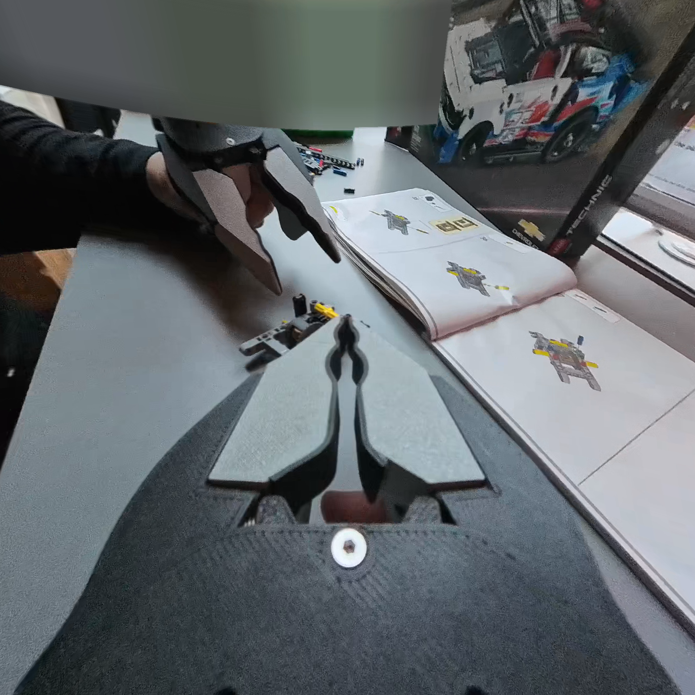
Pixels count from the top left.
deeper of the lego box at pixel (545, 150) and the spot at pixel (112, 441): lego box at pixel (545, 150)
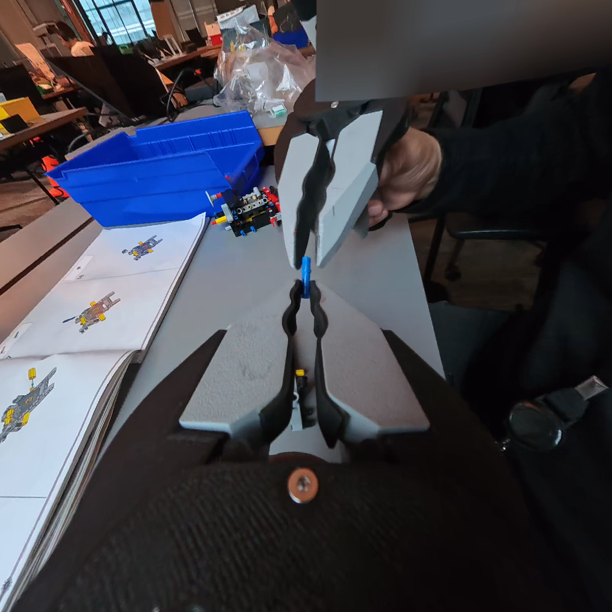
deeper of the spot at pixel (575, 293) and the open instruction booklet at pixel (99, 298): open instruction booklet at pixel (99, 298)
